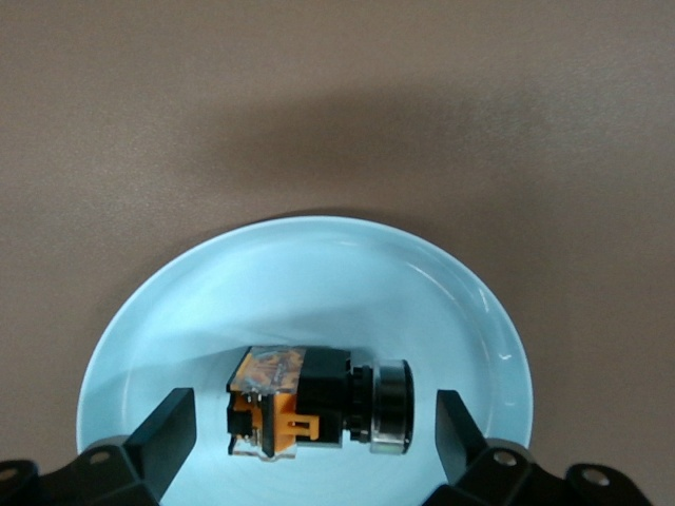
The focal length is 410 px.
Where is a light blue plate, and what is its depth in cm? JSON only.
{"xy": [364, 287], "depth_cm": 16.7}
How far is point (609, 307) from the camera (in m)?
0.189
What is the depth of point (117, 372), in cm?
15.9
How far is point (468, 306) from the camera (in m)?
0.168
